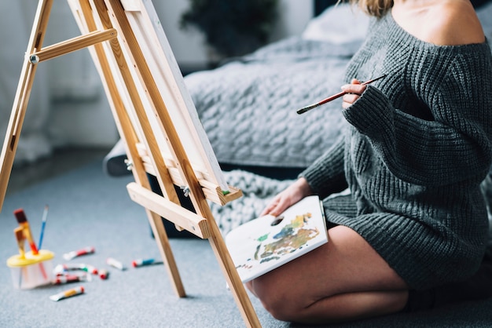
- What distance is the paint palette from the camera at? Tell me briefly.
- Close to 2.64 m.
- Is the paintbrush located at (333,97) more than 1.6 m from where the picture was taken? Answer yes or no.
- Yes.
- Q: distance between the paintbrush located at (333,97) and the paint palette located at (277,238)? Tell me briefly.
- Straight line: 0.52 m.
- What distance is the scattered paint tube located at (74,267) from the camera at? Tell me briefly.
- The scattered paint tube located at (74,267) sits about 3.32 m away.
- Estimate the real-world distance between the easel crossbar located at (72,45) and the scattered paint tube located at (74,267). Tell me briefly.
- About 1.18 m, straight-line.
